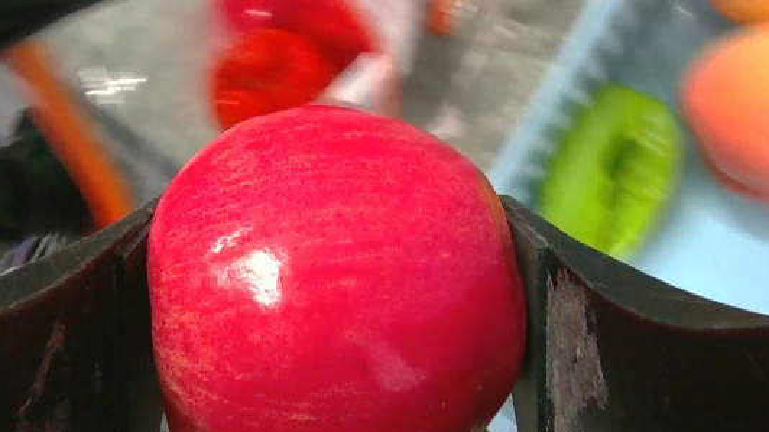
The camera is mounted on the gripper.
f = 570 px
the tray seen at 740,253 horizontal offset from tool tip: 0.188 metres to the right
remaining gripper advance to the tray seen at 740,253: 0.051 metres
the fruit seen at 336,286 camera depth: 0.086 metres
